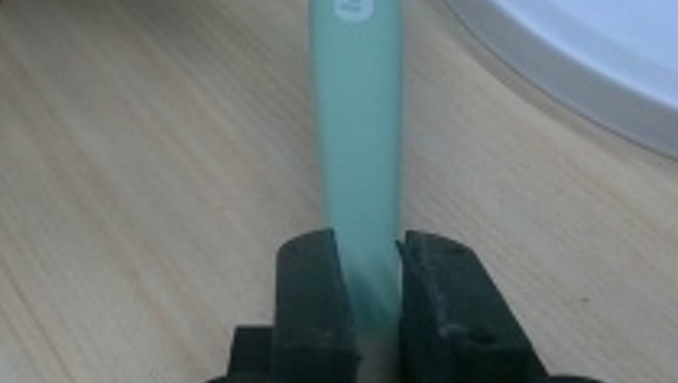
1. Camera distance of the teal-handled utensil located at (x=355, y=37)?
About 0.112 metres.
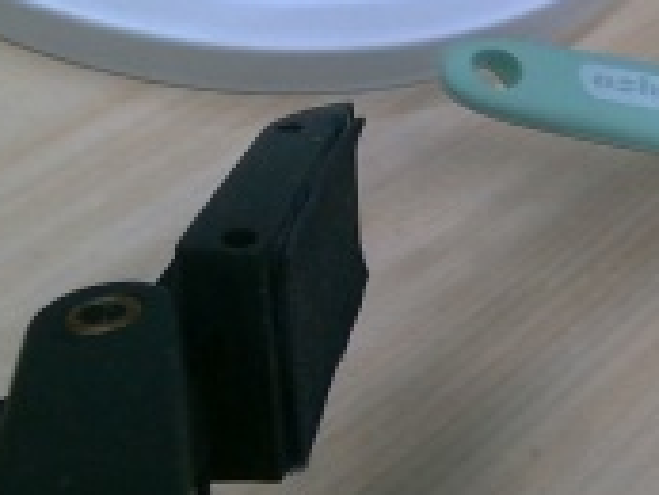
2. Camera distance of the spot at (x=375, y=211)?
About 0.149 metres.
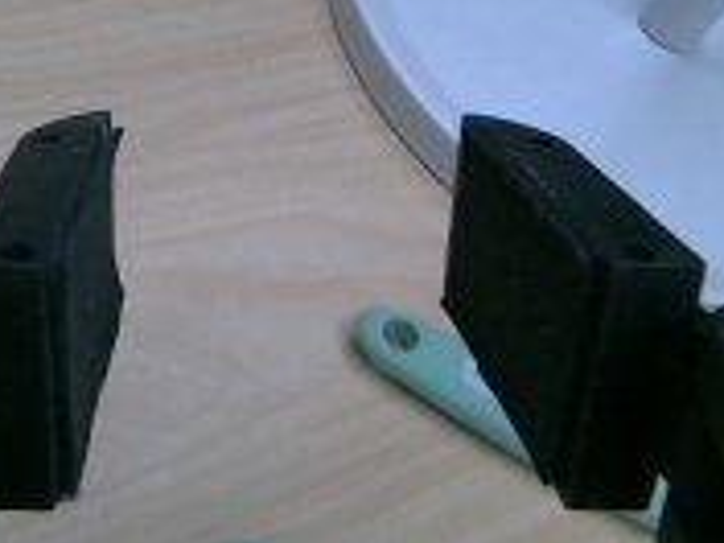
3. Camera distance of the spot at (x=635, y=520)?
About 0.192 metres.
